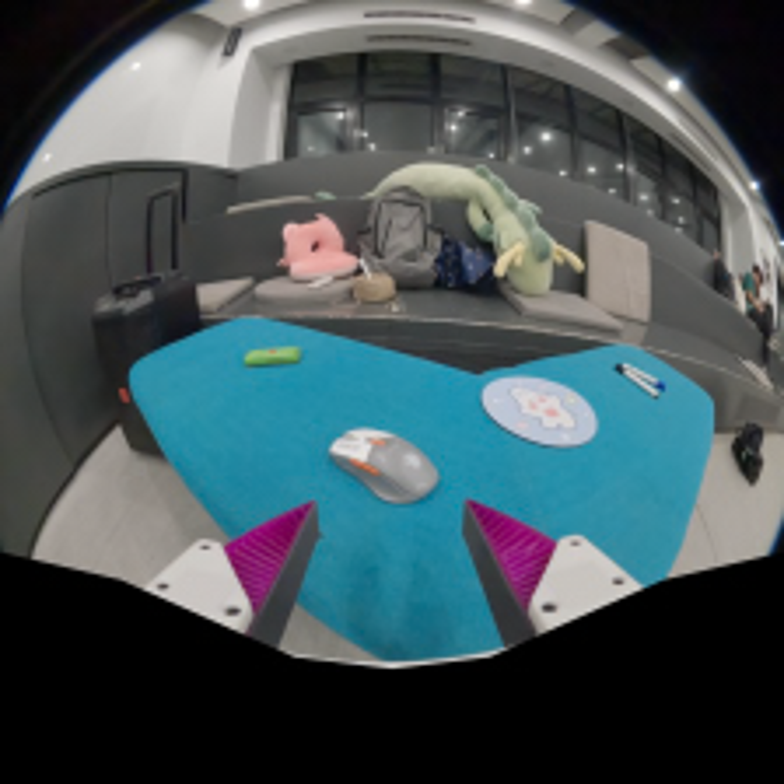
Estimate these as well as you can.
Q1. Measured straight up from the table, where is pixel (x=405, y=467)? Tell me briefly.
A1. Pixel (x=405, y=467) is 29 mm above the table.

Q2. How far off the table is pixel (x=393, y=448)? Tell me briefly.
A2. Pixel (x=393, y=448) is 34 mm above the table.

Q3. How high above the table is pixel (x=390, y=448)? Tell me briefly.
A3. Relative to the table, the height of pixel (x=390, y=448) is 34 mm.

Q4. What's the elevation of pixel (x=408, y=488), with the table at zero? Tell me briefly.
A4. Measured up from the table, pixel (x=408, y=488) is at 17 mm.

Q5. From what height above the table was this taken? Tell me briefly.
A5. The lens's height over the table is 248 mm.

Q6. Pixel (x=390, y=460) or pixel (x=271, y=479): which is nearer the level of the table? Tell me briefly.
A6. Of pixel (x=390, y=460) and pixel (x=271, y=479), pixel (x=271, y=479) is lower.

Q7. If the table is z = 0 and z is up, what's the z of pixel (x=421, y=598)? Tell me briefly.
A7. Relative to the table, the height of pixel (x=421, y=598) is 0 mm.

